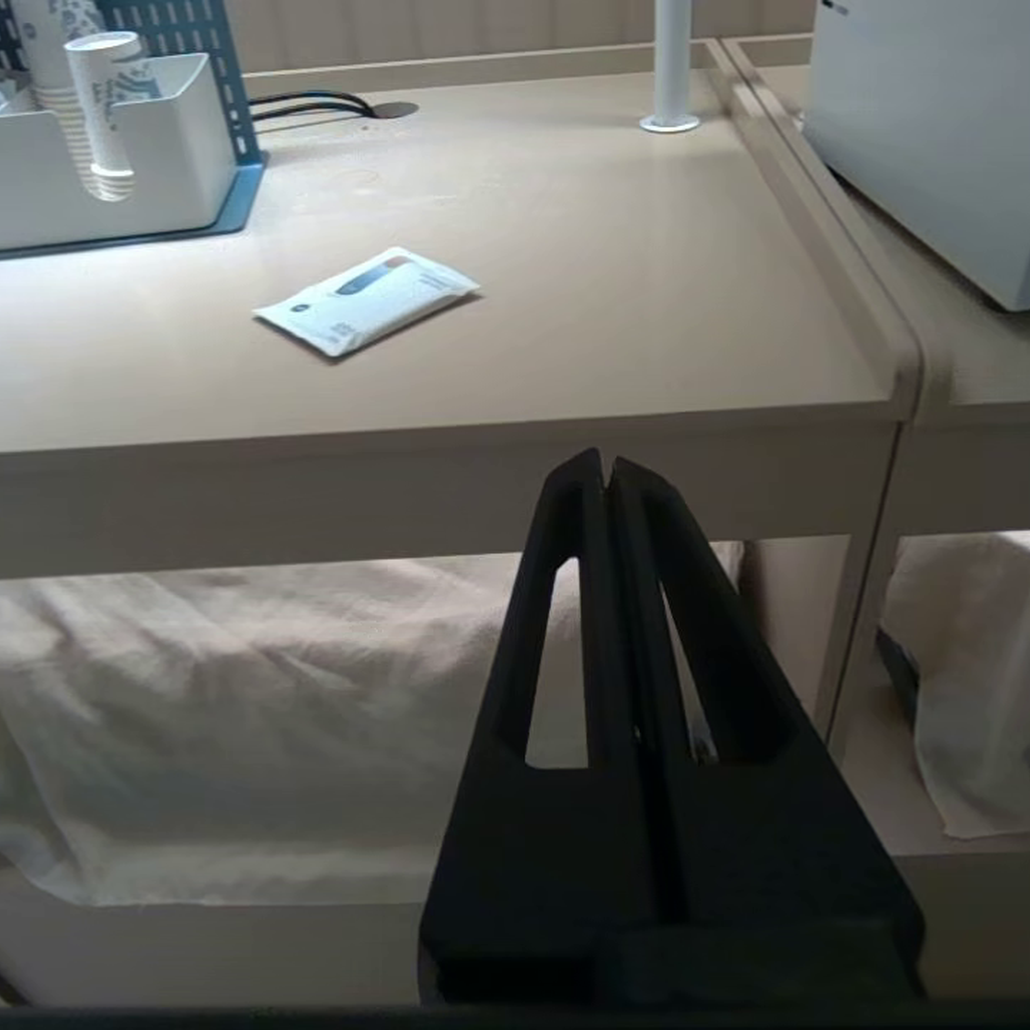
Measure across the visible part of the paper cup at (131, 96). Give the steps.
Physical size ≈ 5.7 cm
Edges: (83, 109), (159, 90)
Apparent size = √((159 - 83)² + (109 - 90)²) = 78 px
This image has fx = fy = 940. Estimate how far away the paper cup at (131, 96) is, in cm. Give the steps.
Depth = focal length × physical size / apparent size = 940 × 5.7 / 78 = 68.7 cm
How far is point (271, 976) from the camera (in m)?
0.939
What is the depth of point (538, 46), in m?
1.030
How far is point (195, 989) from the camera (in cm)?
96.5
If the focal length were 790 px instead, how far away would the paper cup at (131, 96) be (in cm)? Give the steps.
Depth = focal length × physical size / apparent size = 790 × 5.7 / 78 = 57.7 cm
